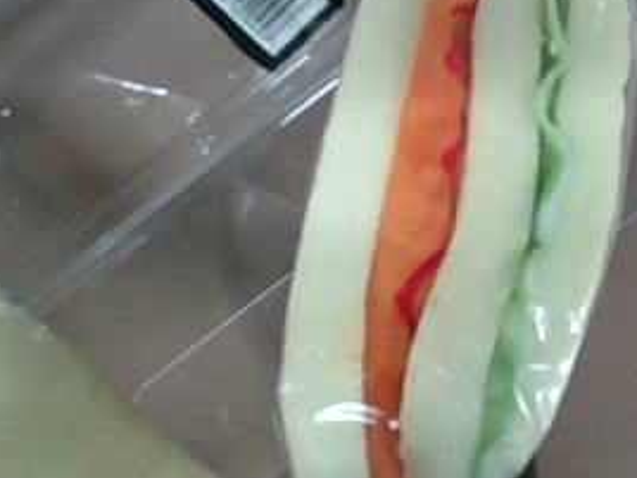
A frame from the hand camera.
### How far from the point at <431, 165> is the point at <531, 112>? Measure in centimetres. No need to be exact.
2 centimeters

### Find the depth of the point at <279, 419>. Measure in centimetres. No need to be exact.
42 centimeters

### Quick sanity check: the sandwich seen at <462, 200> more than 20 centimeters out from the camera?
No

